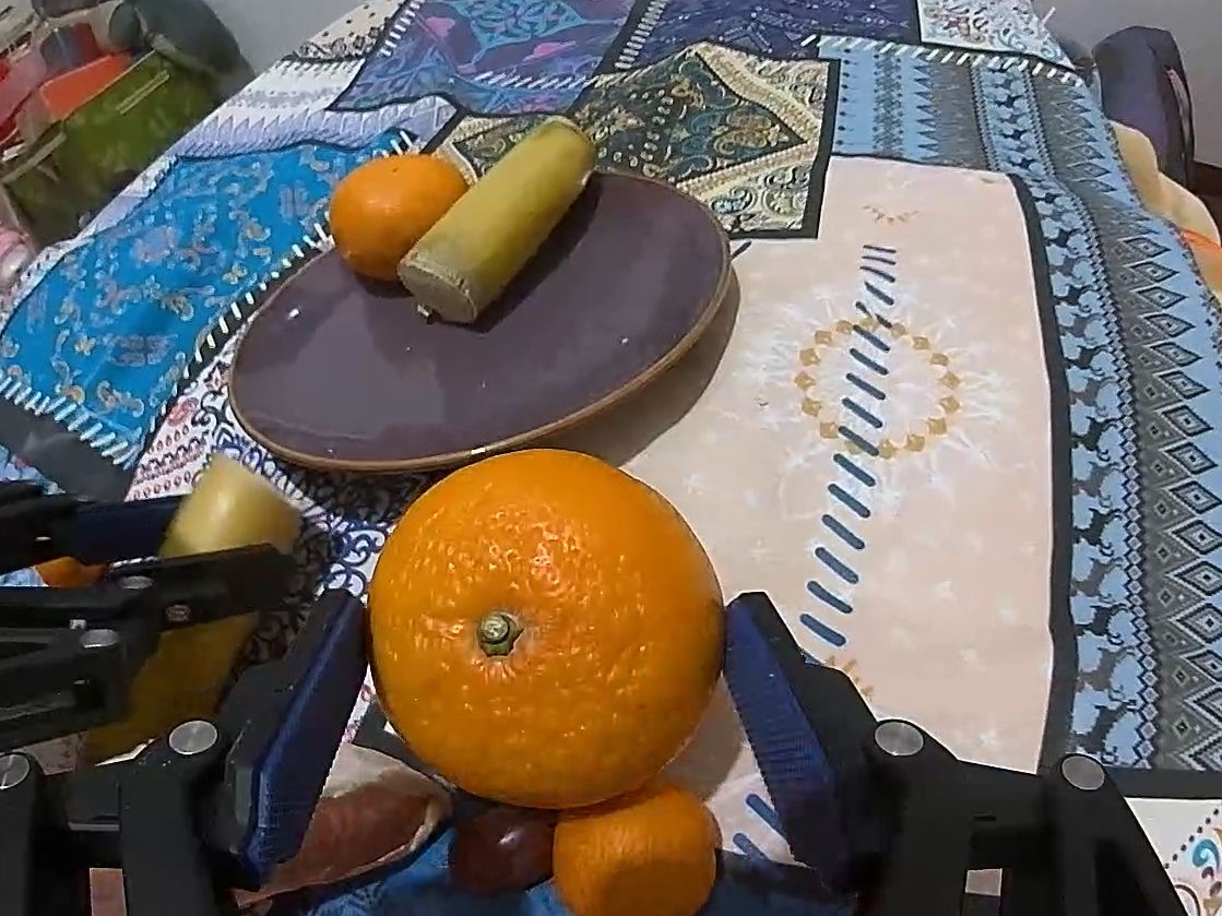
Suppose the image is rotated 180 degrees. Which of the smaller orange near (386, 206) or the large orange near (544, 601) would end up nearer the top edge?
A. the smaller orange
B. the large orange
Answer: B
Would the large orange near (544, 601) need a longer hook than the smaller orange near (386, 206) to pull it in to the camera?
A. yes
B. no
Answer: B
